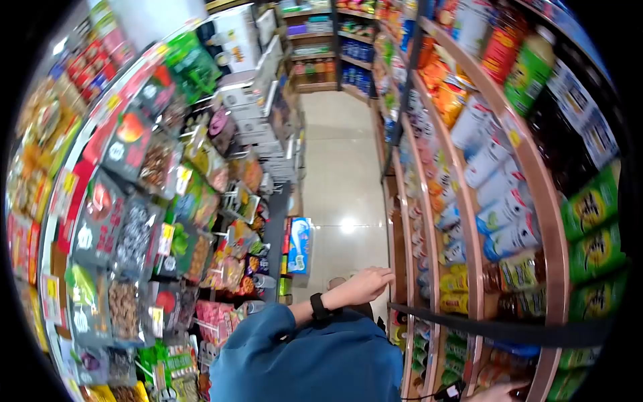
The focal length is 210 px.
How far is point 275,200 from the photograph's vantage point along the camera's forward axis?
4.260ft

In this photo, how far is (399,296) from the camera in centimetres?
102.2

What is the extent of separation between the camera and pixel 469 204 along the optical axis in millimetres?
408

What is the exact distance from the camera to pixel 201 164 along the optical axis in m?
0.52

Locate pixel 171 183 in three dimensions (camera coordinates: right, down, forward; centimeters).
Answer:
(-35.0, -5.0, 39.3)

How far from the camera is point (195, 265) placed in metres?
0.52

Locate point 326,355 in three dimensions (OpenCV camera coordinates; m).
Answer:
(0.009, 0.195, 0.216)

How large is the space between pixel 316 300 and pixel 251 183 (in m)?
0.75

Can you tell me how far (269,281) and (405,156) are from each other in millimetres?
982

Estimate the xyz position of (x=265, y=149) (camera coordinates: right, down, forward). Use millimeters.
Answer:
(-278, -282, 1003)

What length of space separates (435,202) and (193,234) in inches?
31.47

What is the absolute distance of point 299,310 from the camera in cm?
36.5

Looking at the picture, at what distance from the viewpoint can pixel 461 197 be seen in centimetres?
43.5

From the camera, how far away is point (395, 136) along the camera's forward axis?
1.03 metres

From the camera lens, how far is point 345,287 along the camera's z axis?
37.8cm
